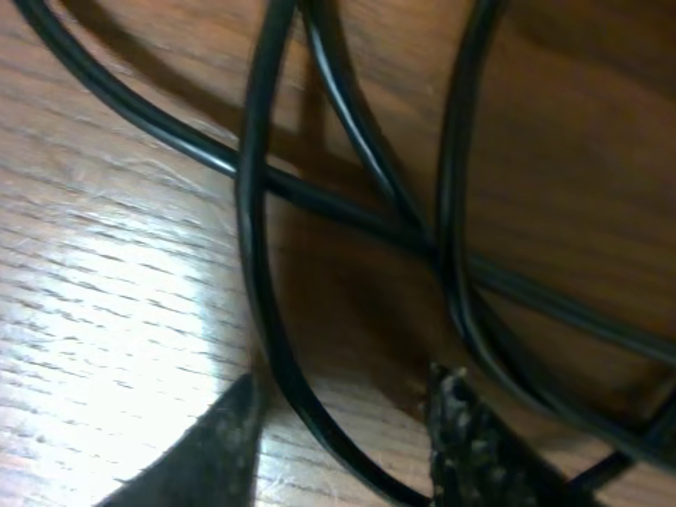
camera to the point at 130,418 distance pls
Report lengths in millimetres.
It's about 99 millimetres away.
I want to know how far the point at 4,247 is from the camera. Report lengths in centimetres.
I'd say 9 centimetres.
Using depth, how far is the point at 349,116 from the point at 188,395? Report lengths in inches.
roughly 3 inches
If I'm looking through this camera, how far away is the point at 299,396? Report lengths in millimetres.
The depth is 91 millimetres.
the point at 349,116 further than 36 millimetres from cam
Yes.
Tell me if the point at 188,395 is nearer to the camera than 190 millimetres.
Yes.
